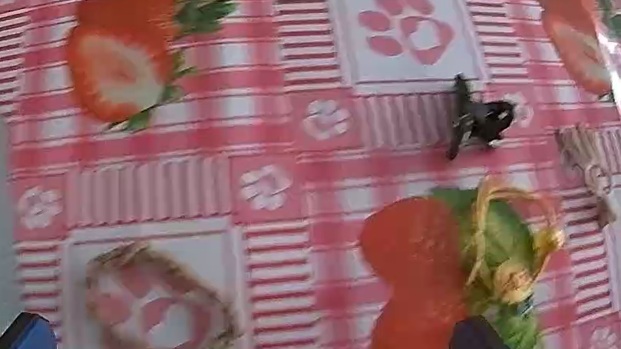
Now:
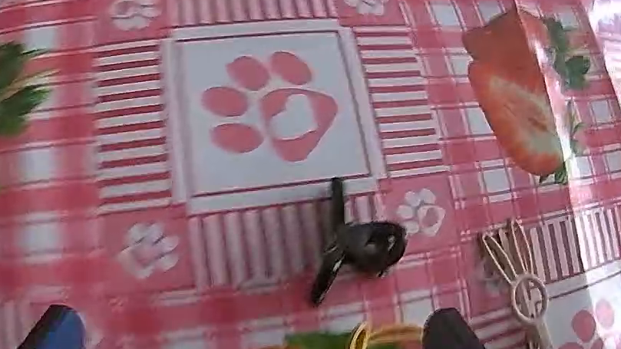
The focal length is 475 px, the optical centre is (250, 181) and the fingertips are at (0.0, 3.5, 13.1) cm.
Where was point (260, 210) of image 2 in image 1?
[406, 96]
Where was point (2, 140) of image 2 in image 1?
[199, 37]
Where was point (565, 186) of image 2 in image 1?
[616, 105]
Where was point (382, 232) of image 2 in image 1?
[498, 109]
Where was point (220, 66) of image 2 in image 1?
out of view
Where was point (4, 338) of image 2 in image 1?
[202, 188]
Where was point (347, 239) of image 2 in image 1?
[475, 113]
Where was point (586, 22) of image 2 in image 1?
out of view
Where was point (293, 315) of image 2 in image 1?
[434, 173]
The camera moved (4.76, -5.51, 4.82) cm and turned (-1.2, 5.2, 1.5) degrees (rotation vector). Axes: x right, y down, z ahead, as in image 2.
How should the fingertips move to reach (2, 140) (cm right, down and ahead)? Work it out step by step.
Match in image 1: (199, 37)
Lens distortion: too large to triangulate
Depth by eye ≈ 15.9 cm
Right of the camera ≈ -9.2 cm
Down from the camera ≈ -1.5 cm
Offset = (right, down, depth) - fingertips = (-9.2, -1.5, 15.9) - (0.0, 3.5, 13.1) = (-9.2, -5.0, 2.8) cm
Between the fingers? no
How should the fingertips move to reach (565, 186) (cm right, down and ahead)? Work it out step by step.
Match in image 1: (616, 105)
Lens distortion: too large to triangulate
Depth by eye ≈ 17.7 cm
Right of the camera ≈ 13.9 cm
Down from the camera ≈ 0.2 cm
Offset = (right, down, depth) - fingertips = (13.9, 0.2, 17.7) - (0.0, 3.5, 13.1) = (13.9, -3.3, 4.6) cm
Between the fingers? no
